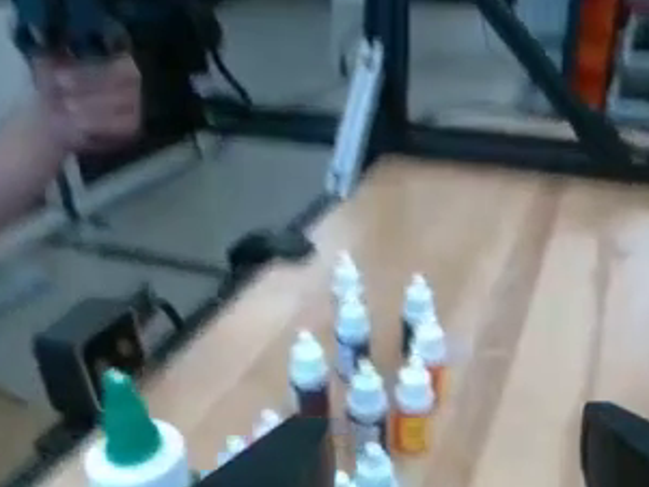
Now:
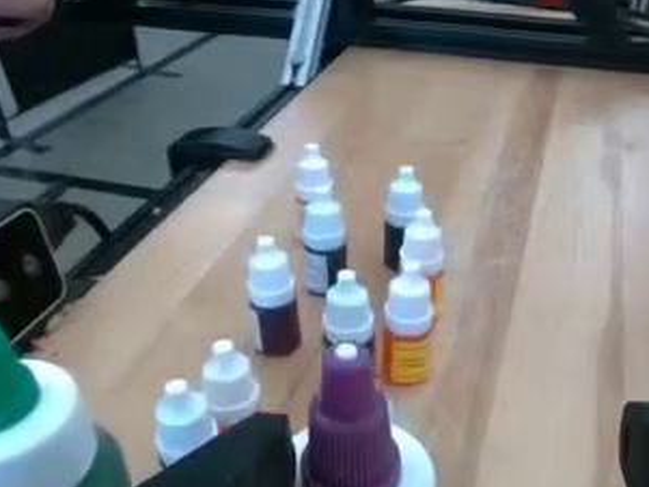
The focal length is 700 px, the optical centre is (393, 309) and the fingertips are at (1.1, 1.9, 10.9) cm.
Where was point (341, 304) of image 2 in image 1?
[362, 388]
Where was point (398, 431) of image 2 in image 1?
out of view
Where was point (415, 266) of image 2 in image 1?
[420, 360]
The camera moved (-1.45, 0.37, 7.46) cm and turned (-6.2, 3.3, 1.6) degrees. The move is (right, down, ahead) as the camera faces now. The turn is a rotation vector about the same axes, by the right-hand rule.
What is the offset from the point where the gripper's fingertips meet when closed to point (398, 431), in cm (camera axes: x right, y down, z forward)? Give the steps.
Same point in image 1: out of view, so can't triangulate
Depth by eye ≈ 11.9 cm
Right of the camera = (x − centre x) × depth / focal length = (398 − 393) × 11.9 / 700 = 0.1 cm
Down from the camera = (y − centre y) × depth / focal length = (431 − 309) × 11.9 / 700 = 2.1 cm
Offset = (right, down, depth) − fingertips = (0.1, 2.1, 11.9) − (1.1, 1.9, 10.9) = (-1.0, 0.2, 1.0) cm
Between the fingers? maybe
